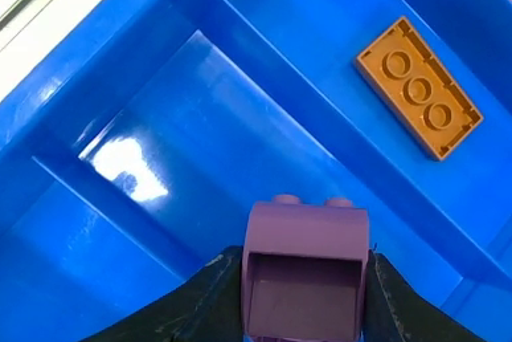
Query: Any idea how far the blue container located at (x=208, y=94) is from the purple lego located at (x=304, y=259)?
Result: 12.4 centimetres.
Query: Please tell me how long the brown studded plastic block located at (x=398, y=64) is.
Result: 6.4 centimetres.
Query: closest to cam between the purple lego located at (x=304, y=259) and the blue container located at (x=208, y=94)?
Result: The purple lego.
